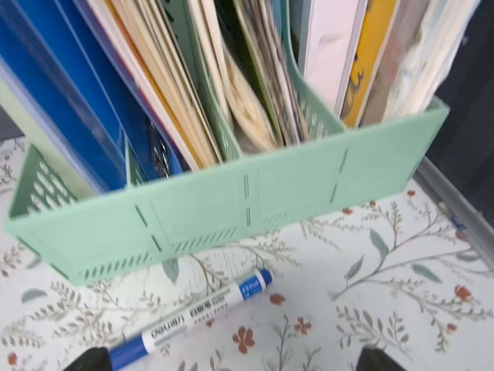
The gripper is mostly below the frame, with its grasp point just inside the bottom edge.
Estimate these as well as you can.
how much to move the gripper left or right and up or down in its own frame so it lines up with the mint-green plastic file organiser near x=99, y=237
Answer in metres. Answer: left by 0.107 / down by 0.021
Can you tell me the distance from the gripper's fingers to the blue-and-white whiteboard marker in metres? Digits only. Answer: 0.121
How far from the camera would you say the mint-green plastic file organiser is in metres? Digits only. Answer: 0.205
